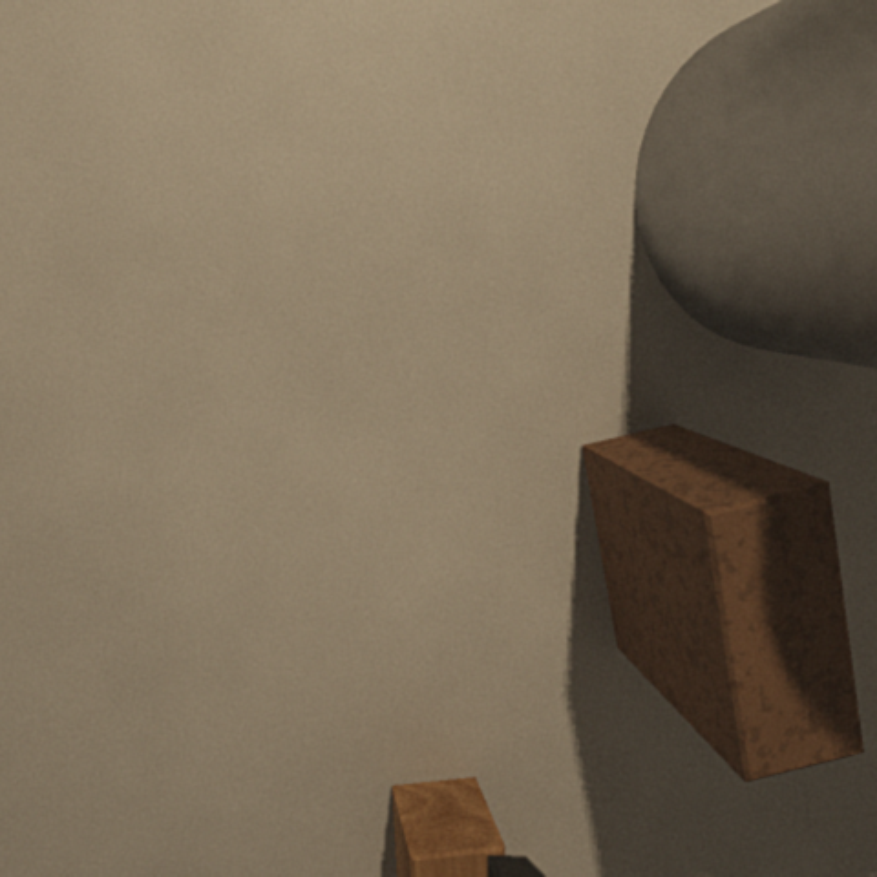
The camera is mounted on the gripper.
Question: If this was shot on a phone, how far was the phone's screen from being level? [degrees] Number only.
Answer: 14

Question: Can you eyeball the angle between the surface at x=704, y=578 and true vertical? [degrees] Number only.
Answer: 0

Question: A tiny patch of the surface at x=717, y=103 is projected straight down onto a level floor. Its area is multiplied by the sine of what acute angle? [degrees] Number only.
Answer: 0

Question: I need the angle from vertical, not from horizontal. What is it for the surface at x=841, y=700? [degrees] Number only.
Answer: 90

